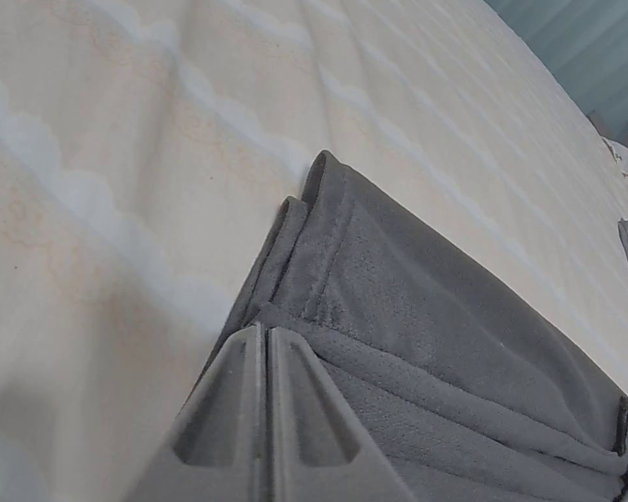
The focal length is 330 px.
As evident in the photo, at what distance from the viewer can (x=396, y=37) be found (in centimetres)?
27.3

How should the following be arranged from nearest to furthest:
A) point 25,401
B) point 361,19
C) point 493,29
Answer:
point 25,401 < point 361,19 < point 493,29

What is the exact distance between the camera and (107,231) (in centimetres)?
9.5

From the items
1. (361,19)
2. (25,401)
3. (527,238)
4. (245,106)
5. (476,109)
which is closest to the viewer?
(25,401)

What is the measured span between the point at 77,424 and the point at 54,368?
16 millimetres

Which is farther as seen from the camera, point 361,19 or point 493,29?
point 493,29

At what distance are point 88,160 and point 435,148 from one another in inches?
8.60

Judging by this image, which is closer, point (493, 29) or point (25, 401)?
point (25, 401)

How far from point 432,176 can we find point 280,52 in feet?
0.413

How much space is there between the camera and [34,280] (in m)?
0.078

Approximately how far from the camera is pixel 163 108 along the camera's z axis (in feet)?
0.386

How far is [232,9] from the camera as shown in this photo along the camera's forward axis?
157 mm

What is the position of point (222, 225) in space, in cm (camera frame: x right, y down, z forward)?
(-3.4, -0.9, 12.2)

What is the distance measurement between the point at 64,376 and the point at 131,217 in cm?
5.3

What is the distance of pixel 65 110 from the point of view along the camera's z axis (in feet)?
0.303

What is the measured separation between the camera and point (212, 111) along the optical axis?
0.436 ft

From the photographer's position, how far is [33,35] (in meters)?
0.087

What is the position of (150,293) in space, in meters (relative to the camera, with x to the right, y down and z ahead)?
(-0.050, 0.015, 0.100)

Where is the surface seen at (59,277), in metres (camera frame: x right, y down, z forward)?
(-0.073, 0.012, 0.082)

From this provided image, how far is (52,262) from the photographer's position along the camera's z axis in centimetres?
8.2

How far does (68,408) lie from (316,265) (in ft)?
0.292

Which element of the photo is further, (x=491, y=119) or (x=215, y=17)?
(x=491, y=119)
